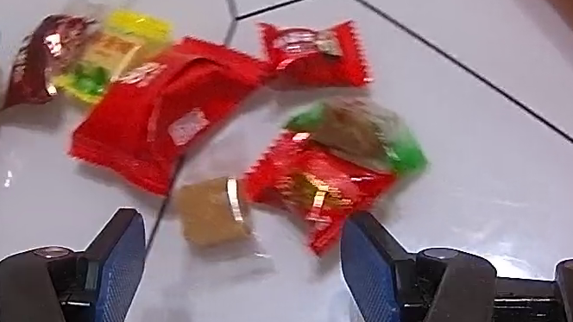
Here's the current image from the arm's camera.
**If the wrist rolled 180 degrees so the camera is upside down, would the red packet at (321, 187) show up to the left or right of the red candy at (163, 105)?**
left

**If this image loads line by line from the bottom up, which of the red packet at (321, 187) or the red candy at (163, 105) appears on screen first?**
the red packet

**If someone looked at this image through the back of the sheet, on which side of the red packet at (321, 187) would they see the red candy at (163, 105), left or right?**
right

